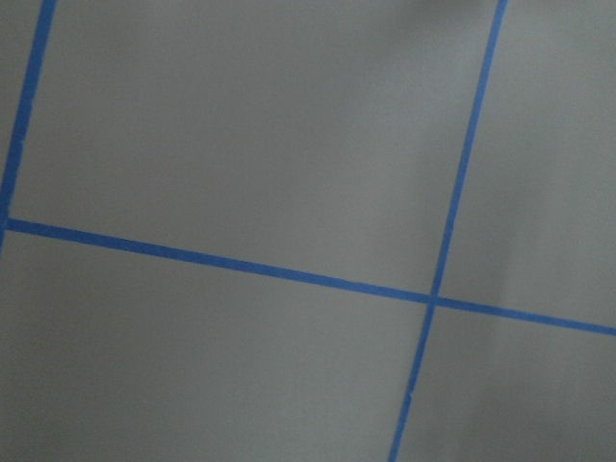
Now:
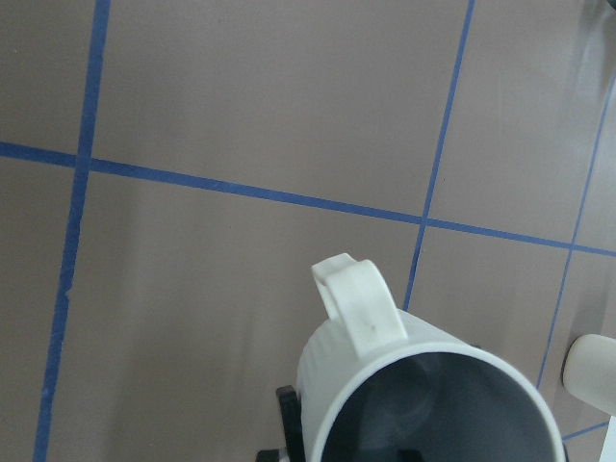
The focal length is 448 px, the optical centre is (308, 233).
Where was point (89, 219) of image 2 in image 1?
[434, 343]
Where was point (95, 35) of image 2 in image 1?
[452, 212]
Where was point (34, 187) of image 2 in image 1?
[405, 319]
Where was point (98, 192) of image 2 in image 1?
[442, 323]
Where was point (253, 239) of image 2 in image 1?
[543, 360]
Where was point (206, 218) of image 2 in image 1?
[510, 343]
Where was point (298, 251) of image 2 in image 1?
[578, 372]
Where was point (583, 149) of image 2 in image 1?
out of view
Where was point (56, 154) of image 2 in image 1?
[420, 296]
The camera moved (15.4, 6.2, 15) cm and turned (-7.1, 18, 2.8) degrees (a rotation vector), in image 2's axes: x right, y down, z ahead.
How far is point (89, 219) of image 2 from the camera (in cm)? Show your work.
Match in image 1: (434, 343)
Lens distortion: small
Corrected for the turn = (434, 343) rotated by (7.1, -18, -2.8) degrees = (292, 280)
Disparity in x = 292 - 89 = 203 px
Pixels from centre = 292 - 308 = -16 px
Depth = (focal length * move right - pixels from centre * move ahead) / disparity = (448 * 15.4 - (-16) * 15) / 203 = (6899.2 - (-240)) / 203 = 7139.2 / 203 = 35.2 cm
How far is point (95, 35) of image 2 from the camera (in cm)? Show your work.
Match in image 1: (452, 212)
Lens distortion: small
Corrected for the turn = (452, 212) rotated by (7.1, -18, -2.8) degrees = (305, 154)
Disparity in x = 305 - 95 = 210 px
Pixels from centre = 305 - 308 = -3 px
Depth = (focal length * move right - pixels from centre * move ahead) / disparity = (448 * 15.4 - (-3) * 15) / 210 = (6899.2 - (-45)) / 210 = 6944.2 / 210 = 33.1 cm
